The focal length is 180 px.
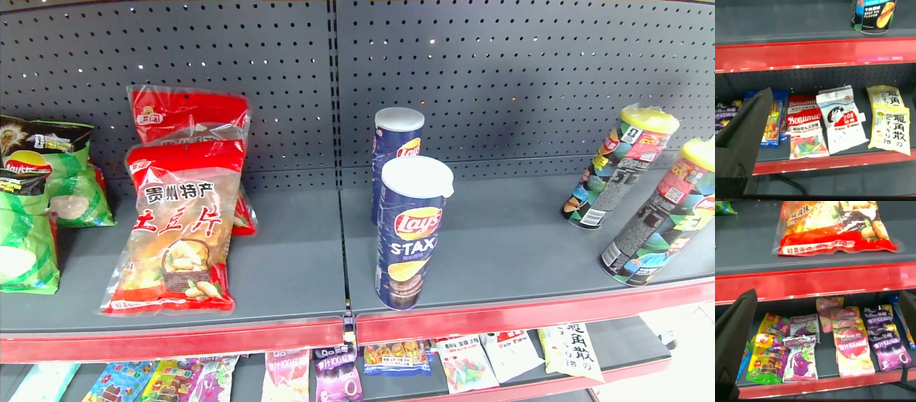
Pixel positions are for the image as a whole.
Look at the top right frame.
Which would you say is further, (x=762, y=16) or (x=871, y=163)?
(x=871, y=163)

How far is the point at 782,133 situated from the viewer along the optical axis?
2.105ft

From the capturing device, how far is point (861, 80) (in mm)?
744

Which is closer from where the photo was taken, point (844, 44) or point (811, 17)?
point (844, 44)

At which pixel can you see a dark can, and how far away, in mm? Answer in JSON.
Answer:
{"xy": [874, 16], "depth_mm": 263}

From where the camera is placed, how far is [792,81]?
73.3cm

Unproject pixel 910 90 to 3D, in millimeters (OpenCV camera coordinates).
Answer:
(405, -43, 759)

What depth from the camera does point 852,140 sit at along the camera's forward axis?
60.7 centimetres

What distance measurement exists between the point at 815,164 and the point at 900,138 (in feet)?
0.97

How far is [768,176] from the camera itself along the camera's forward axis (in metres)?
0.95

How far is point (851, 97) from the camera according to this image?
0.68 meters

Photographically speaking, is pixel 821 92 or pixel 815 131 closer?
pixel 815 131

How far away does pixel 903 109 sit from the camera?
26.50 inches

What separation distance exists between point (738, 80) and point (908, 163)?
0.92 m

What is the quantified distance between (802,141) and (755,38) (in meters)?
0.40

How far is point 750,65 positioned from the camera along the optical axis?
0.29m

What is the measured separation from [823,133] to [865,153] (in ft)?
0.51

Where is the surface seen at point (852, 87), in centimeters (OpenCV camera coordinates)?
(15.8, -5.2, 77.0)
